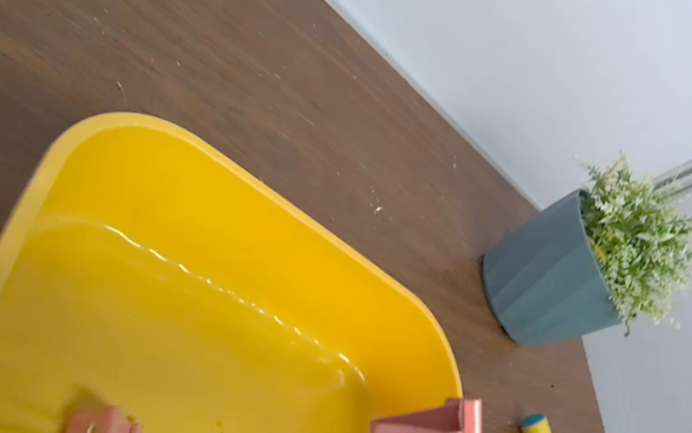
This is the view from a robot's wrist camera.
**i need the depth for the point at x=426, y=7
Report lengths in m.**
0.600 m

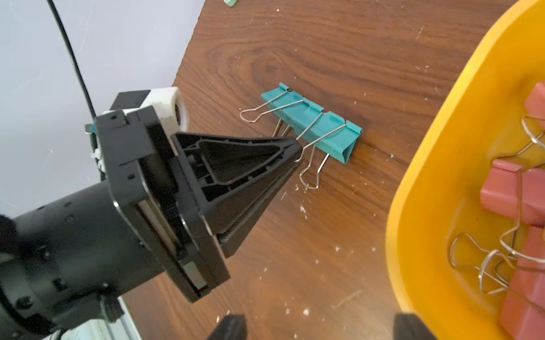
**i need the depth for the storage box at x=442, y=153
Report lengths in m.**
0.138 m

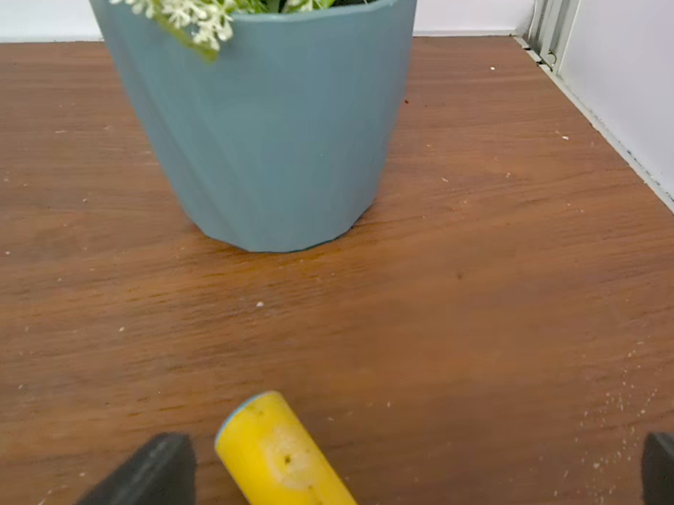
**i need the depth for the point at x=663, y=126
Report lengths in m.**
0.335 m

